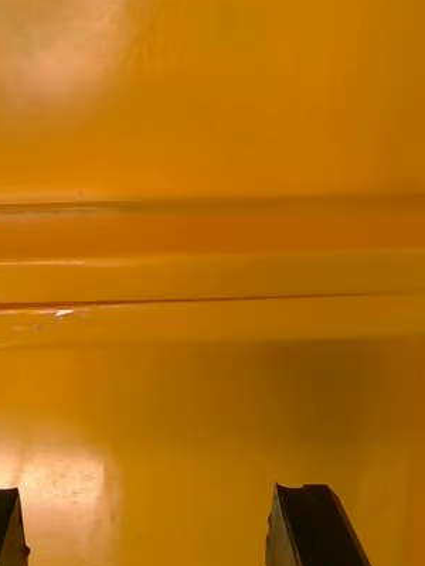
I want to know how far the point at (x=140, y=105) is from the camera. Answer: About 21.9 centimeters.
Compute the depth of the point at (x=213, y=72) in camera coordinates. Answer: About 21.8 centimeters.
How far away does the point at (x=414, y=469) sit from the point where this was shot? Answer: About 28.8 centimeters.
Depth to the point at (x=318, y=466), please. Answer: About 28.3 centimeters.
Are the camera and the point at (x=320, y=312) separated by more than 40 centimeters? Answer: No.
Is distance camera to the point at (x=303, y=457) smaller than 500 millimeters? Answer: Yes.
